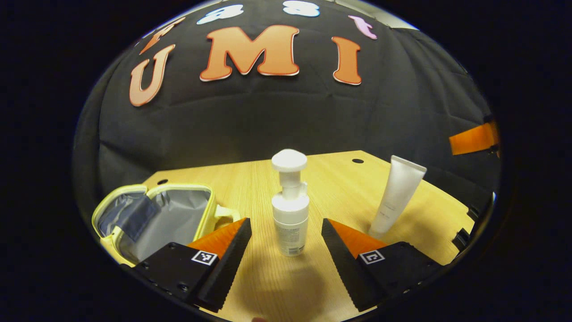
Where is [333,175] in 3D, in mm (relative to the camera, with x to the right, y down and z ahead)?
(168, 46, 481)

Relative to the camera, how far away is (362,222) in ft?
0.837

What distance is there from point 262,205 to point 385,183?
407 millimetres

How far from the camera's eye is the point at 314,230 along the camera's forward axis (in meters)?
0.254

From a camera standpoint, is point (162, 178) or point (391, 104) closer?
point (162, 178)

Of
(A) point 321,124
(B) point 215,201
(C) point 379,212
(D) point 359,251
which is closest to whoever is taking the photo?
(D) point 359,251

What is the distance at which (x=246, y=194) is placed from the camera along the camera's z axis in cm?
39.7

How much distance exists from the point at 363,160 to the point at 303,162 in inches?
22.95

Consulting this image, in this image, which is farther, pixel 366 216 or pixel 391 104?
pixel 391 104

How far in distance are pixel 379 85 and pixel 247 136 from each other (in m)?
0.784

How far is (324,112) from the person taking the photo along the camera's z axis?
0.592 meters

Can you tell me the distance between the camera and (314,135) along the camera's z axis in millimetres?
642

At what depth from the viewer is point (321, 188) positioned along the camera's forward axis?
40.4cm

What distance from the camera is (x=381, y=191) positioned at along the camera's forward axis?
14.08 inches

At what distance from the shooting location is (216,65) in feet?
1.187

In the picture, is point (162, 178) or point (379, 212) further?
point (162, 178)

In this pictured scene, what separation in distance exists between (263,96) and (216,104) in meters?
0.187

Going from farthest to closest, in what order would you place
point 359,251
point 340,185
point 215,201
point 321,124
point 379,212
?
point 321,124 → point 340,185 → point 215,201 → point 379,212 → point 359,251

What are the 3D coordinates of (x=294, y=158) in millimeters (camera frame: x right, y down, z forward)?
(9, -7, 140)

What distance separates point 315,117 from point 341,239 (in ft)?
1.939

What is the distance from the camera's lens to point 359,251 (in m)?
0.074

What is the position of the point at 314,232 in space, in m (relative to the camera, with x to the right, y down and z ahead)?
(0.057, 0.154, 0.248)

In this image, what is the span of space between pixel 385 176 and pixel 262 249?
48.9cm
